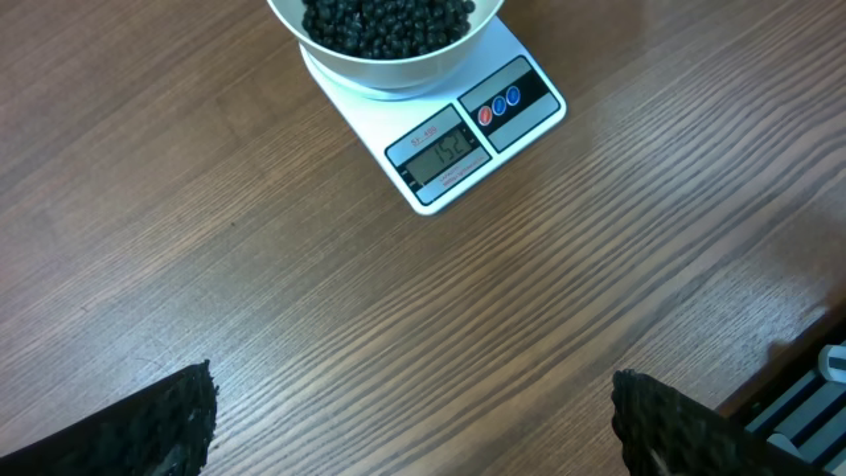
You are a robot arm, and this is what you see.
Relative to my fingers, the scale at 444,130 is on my right.
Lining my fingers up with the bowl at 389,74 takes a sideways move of 2.3 cm left.
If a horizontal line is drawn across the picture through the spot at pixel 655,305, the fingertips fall below it.
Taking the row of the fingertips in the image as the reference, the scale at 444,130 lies above it.
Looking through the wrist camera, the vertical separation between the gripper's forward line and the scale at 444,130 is 0.1 cm up.
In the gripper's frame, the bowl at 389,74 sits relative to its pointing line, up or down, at 4.6 cm up.
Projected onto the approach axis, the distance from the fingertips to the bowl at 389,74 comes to 22.0 cm.
